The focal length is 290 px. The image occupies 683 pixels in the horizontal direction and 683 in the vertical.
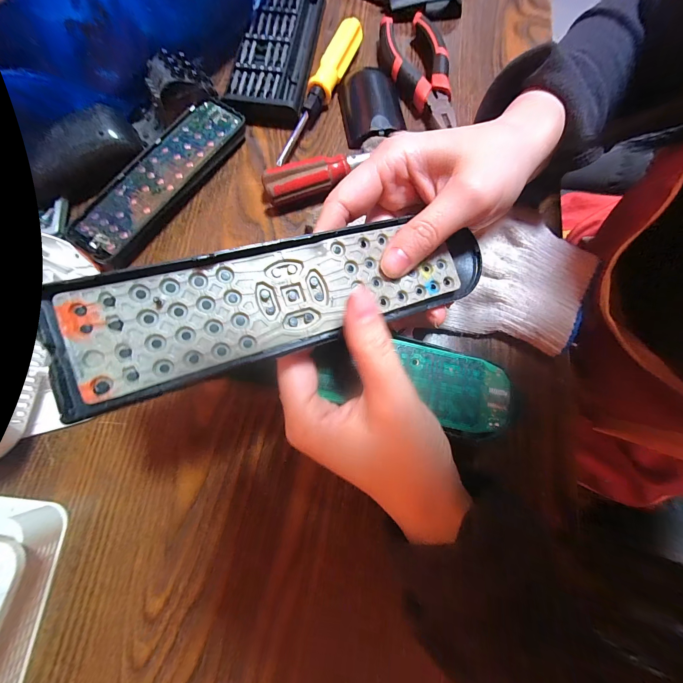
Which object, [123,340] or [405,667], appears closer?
[123,340]

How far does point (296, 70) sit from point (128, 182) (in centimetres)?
17.1

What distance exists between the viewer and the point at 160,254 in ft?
0.707

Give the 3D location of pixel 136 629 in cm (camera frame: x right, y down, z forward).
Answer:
(-11.3, 15.8, 15.9)

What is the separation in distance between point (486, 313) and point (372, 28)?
0.974 feet

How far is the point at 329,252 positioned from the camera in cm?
13.6

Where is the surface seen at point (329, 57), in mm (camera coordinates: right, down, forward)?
(-10, -234, 240)

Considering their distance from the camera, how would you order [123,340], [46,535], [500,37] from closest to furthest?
1. [123,340]
2. [46,535]
3. [500,37]

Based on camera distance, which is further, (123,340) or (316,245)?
(316,245)

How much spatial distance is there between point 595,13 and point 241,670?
1.484 feet

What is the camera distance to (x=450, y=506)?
125 mm

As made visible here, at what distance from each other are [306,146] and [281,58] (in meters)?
0.080

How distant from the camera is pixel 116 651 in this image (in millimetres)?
157

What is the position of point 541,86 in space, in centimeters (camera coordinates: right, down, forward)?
(11.0, -14.0, 16.0)

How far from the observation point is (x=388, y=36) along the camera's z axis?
0.819ft

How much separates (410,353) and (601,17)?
25.6 cm

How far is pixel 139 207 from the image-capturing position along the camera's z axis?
0.210m

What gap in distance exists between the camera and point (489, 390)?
6.31 inches

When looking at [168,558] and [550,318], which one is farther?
[550,318]

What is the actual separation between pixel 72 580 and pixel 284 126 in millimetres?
343

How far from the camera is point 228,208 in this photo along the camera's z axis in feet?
0.743

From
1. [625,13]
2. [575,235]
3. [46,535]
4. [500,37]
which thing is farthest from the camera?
[575,235]

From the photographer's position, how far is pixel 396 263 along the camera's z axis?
14.0 cm
